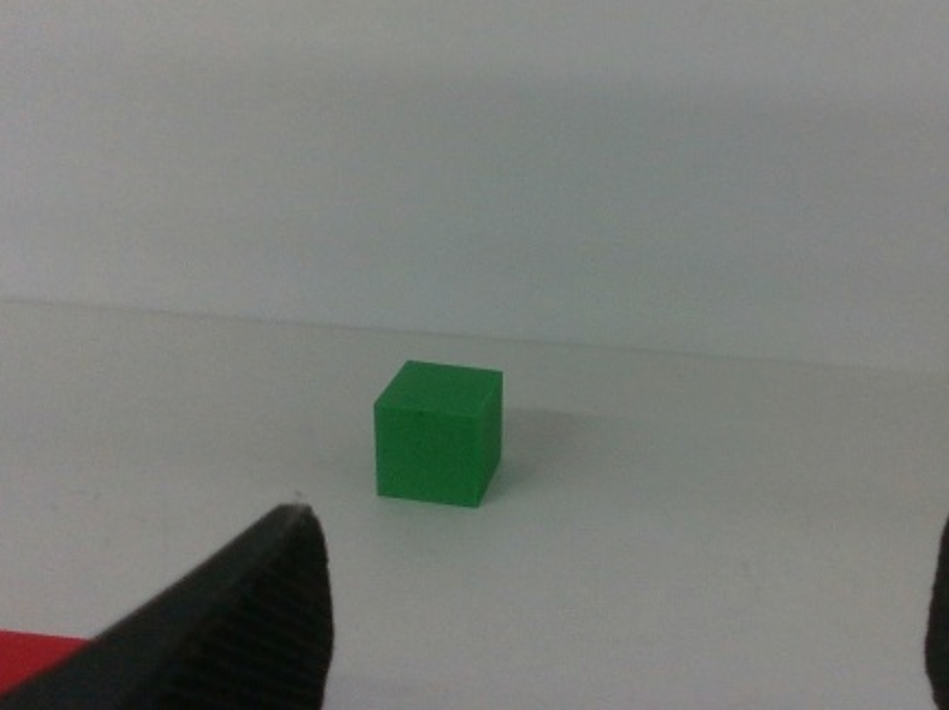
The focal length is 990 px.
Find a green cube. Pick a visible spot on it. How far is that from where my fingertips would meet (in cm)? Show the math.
Where the fingertips would meet: pixel (625, 588), depth ≈ 11.9 cm
Green cube: pixel (438, 431), depth ≈ 46.8 cm
Forward = object depth - fingertip depth = 46.8 - 11.9 = 34.9 cm
Right of the fingertips ≈ -6.7 cm
Down from the fingertips ≈ 2.0 cm
Total distance = √(forward² + right² + down²) = √(34.9² + (-6.7)² + 2.0²) = 35.6 cm
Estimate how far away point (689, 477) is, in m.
0.517
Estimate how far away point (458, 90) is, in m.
0.594
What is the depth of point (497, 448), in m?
0.512
